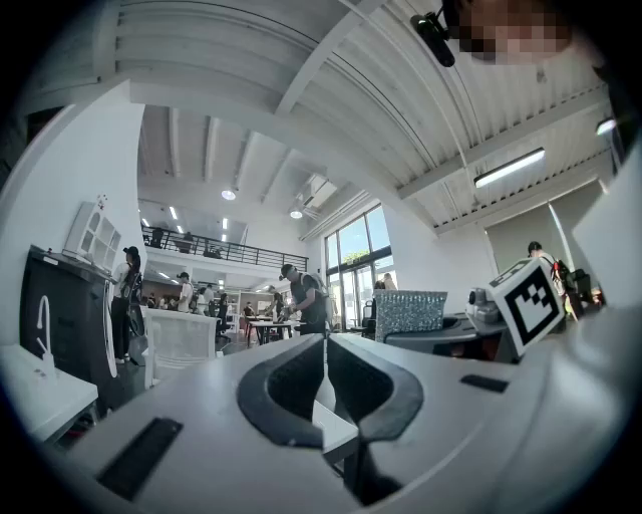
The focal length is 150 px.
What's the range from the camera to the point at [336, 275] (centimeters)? 588.5 centimeters
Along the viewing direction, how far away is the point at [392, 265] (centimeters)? 404.5 centimeters
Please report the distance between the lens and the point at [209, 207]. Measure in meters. 4.775 meters
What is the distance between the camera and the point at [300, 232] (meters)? 7.196 meters
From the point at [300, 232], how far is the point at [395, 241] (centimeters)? 465.0 centimeters
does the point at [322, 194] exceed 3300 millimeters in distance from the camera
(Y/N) Y
